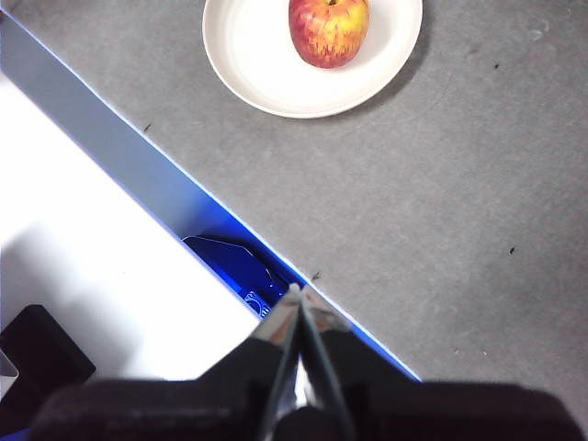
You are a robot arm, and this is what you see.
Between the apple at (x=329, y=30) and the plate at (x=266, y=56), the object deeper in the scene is the plate.
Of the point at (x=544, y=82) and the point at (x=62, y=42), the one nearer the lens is the point at (x=544, y=82).
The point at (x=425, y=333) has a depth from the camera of 0.336 meters.
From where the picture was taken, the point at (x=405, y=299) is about 0.343 meters away.
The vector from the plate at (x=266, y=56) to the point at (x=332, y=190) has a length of 0.148 meters.
